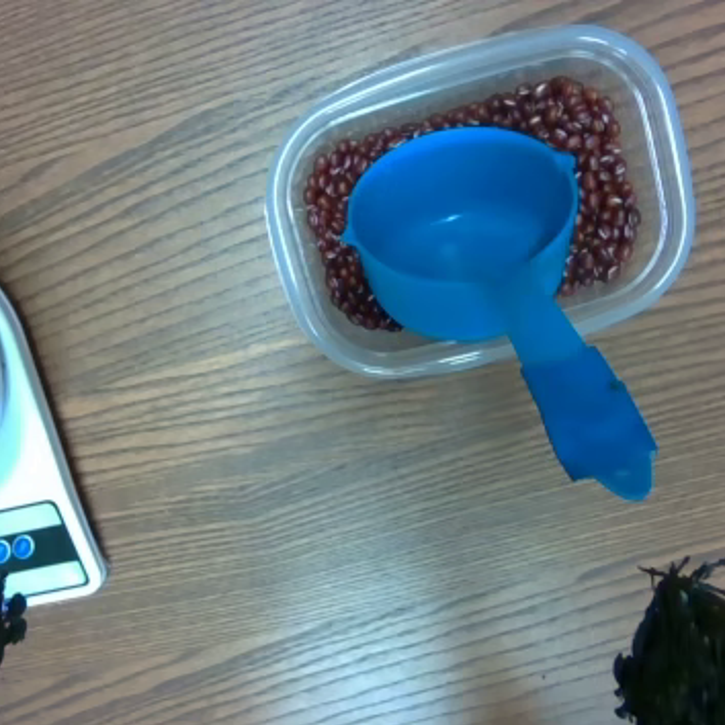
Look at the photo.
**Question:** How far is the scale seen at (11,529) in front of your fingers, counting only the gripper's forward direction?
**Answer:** 21.4 centimeters

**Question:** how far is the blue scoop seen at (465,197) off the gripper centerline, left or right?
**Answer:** right: 6.1 centimeters

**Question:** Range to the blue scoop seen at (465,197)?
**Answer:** 29.5 centimeters

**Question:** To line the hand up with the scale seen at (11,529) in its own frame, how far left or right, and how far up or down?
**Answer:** left: 17.1 centimeters / down: 15.7 centimeters

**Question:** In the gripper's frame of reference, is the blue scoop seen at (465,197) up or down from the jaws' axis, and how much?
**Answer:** up: 1.7 centimeters

